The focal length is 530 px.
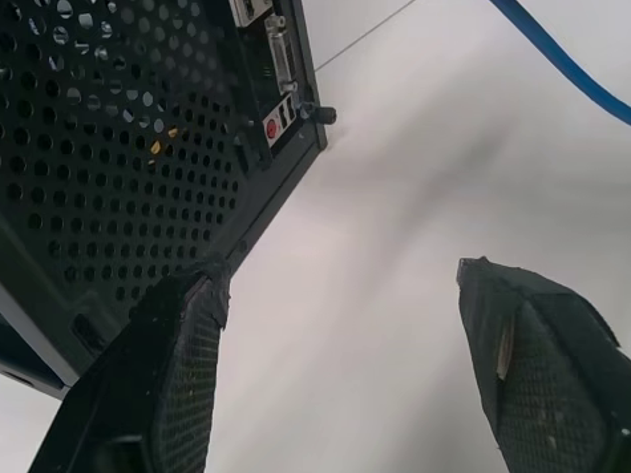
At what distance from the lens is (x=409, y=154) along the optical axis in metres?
0.276

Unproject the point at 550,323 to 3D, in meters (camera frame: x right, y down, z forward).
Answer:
(0.032, 0.012, 0.071)

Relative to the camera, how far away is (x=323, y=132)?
0.947 ft

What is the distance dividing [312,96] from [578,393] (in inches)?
9.12

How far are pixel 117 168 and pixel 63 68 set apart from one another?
0.118 ft

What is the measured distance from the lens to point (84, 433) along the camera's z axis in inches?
2.37

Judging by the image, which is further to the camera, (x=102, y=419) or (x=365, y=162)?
(x=365, y=162)

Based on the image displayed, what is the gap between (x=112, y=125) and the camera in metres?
0.165

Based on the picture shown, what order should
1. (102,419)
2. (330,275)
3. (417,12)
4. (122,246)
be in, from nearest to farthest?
(102,419), (122,246), (330,275), (417,12)

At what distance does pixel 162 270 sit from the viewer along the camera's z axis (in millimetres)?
199

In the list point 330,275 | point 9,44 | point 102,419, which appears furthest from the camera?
point 330,275

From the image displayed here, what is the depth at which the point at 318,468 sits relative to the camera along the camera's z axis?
169 millimetres

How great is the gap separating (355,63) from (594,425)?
1.040 feet

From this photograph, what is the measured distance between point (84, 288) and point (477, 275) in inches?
4.94

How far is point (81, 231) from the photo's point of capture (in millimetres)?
161

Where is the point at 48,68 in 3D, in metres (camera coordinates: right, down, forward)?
(-0.074, -0.047, 0.141)

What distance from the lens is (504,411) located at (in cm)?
8.4

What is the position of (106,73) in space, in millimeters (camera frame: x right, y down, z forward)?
(-65, -51, 160)

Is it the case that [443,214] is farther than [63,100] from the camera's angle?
Yes

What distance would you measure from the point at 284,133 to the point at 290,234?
50 mm

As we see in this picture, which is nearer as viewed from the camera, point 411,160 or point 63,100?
point 63,100

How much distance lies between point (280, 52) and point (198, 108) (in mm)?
61

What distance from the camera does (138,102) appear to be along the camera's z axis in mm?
173
